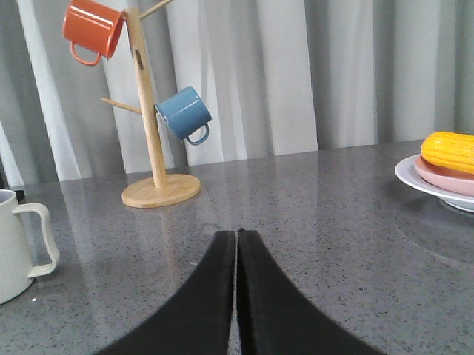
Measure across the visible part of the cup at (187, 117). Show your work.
True size ~ 6.8 cm
Edge pixels: (169, 129), (205, 106)
Size in the image = sqrt((205 - 169)**2 + (129 - 106)**2) = 43 px
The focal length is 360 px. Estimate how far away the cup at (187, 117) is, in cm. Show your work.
Depth = focal length * true size / size in the image = 360 * 6.8 / 43 = 56.9 cm
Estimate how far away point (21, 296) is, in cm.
36.8
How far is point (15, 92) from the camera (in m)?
0.722
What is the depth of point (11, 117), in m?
0.723
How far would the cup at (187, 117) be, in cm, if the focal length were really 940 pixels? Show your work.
Depth = focal length * true size / size in the image = 940 * 6.8 / 43 = 148.7 cm
